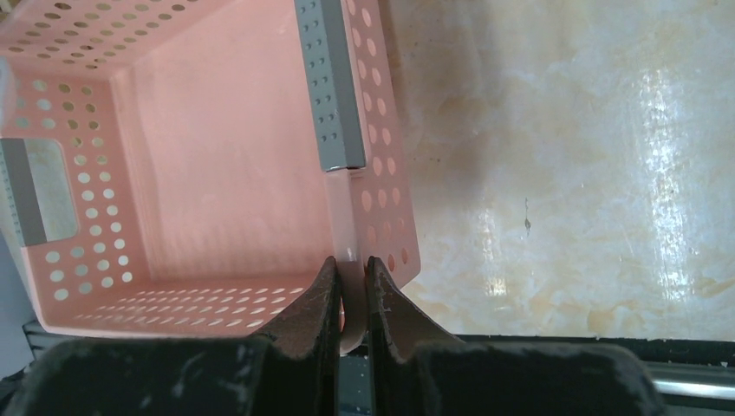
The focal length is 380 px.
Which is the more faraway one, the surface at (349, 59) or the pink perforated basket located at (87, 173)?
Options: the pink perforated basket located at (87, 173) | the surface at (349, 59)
the pink perforated basket located at (87, 173)
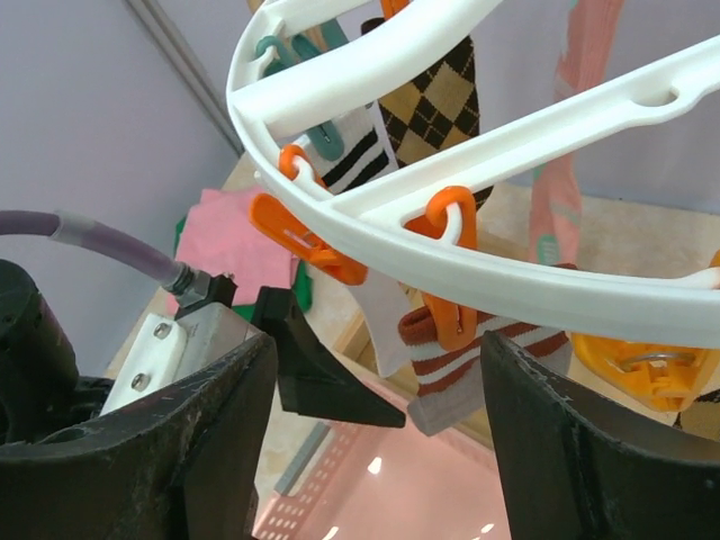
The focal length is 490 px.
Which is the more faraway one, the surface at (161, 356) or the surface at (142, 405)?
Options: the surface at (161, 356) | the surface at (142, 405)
the surface at (161, 356)
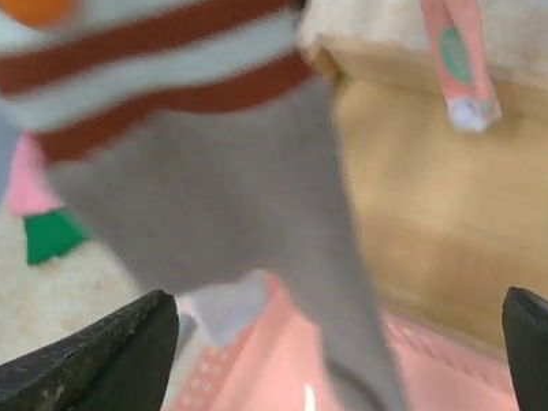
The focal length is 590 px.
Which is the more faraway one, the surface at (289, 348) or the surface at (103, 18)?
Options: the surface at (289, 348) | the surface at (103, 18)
the surface at (289, 348)
